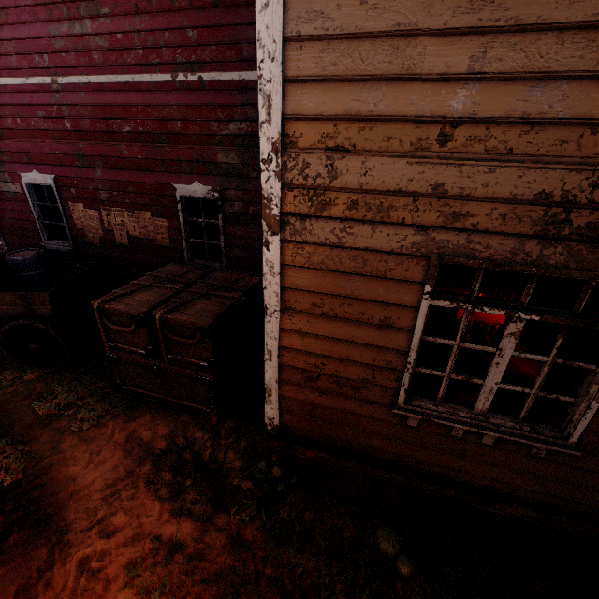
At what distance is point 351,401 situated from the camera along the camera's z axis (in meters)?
3.01

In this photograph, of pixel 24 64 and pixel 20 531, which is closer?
pixel 20 531

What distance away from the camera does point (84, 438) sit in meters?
4.53

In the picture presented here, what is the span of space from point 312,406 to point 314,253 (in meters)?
1.69

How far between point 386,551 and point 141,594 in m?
2.51

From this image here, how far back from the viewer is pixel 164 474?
12.0 feet

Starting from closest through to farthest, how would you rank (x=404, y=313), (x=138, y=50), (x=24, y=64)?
1. (x=404, y=313)
2. (x=138, y=50)
3. (x=24, y=64)

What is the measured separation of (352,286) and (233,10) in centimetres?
469

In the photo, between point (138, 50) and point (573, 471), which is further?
point (138, 50)

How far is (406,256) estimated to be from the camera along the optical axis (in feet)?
7.45

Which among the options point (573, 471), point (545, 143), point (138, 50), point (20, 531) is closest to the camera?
point (545, 143)

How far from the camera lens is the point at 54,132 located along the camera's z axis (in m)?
6.02

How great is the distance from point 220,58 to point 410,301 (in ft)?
15.9

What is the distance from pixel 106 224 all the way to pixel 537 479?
26.9ft

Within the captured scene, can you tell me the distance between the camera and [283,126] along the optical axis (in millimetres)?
2129

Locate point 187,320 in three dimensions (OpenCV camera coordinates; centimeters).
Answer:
(-161, 30, 430)

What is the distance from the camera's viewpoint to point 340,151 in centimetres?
210

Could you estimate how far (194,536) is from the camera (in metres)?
3.45

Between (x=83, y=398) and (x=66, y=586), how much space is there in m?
2.88

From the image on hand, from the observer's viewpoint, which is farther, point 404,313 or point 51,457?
point 51,457

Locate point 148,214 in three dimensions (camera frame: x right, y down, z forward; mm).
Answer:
(-3117, -1747, 6176)

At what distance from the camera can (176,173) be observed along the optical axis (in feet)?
18.5

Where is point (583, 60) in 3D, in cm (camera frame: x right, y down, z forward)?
(150, -126, 158)
